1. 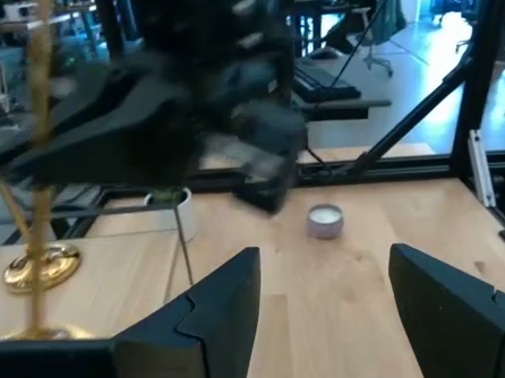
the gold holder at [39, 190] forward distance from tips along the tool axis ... 5.1 cm.
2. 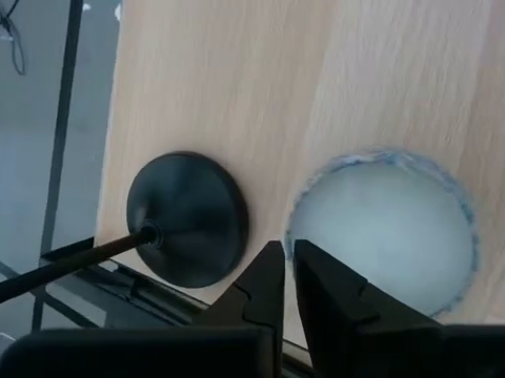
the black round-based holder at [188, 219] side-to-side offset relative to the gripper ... 4.0 cm to the left.
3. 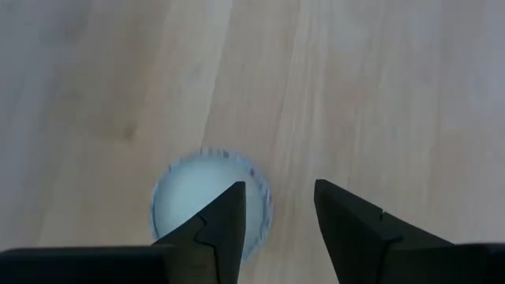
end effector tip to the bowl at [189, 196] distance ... 4.7 cm.
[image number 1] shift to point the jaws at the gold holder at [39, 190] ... 11.8 cm to the left, then 0.3 cm up.
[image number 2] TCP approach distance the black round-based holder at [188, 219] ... 4.6 cm.
